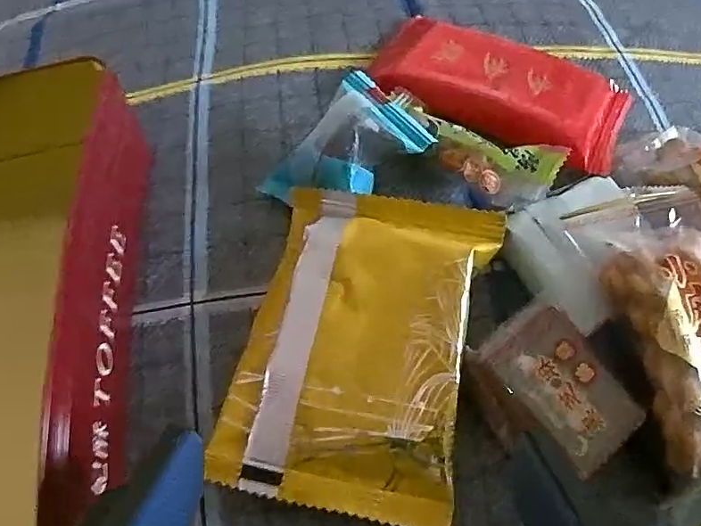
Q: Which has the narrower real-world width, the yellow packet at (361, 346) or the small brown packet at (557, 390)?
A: The small brown packet.
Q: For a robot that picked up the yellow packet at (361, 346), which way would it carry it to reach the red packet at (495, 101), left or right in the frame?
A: Right.
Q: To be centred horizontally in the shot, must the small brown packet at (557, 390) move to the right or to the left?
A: Left.
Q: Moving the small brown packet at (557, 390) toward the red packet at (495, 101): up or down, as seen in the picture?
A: Up.
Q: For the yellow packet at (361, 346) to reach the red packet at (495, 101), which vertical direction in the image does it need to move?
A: Up.
